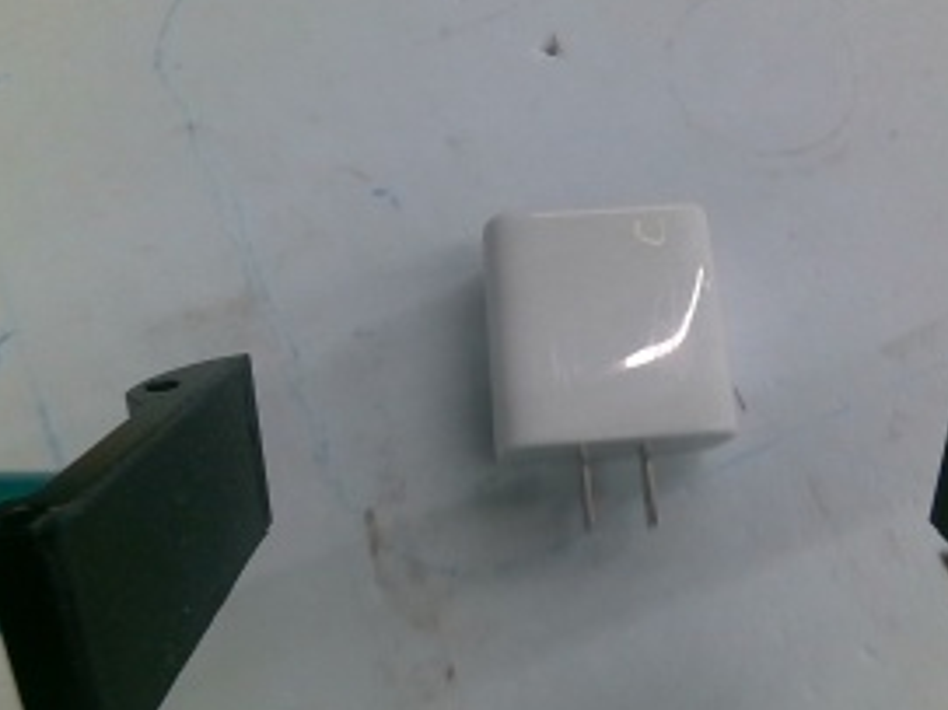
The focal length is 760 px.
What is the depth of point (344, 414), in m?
0.17
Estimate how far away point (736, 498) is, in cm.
16.5
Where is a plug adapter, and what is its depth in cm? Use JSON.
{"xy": [606, 334], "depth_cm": 14.4}
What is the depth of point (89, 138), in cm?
18.1
